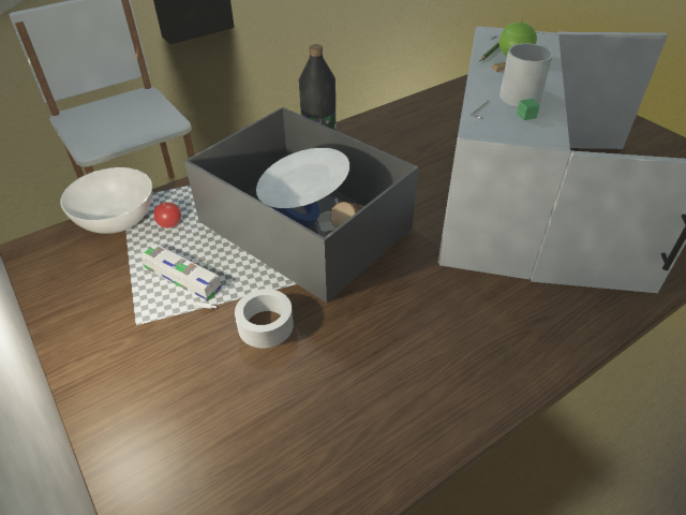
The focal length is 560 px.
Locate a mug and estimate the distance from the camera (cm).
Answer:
(525,73), 102.1 cm

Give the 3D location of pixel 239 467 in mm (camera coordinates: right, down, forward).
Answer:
(-163, 331, 882)

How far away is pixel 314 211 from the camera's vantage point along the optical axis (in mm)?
1247

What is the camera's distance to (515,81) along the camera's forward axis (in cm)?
104.0

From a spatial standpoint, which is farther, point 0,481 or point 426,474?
point 426,474

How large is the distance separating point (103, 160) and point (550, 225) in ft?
5.261

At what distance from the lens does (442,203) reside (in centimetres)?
136.1

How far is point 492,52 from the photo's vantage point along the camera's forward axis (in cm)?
123.5

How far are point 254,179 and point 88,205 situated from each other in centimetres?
39.5

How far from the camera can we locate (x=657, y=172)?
0.951 m

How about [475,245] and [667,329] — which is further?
[667,329]

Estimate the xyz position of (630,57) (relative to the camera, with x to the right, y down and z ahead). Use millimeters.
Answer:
(694, -482, 1348)

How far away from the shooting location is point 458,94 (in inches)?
69.07

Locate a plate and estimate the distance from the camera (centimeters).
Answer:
[302, 177], 121.6 centimeters

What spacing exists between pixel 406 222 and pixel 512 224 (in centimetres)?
25.2

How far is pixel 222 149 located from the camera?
1.263m

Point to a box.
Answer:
(181, 271)

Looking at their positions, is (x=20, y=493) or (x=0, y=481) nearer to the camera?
(x=0, y=481)

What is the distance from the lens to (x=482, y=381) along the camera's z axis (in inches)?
39.14

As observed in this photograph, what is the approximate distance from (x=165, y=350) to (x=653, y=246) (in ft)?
3.088
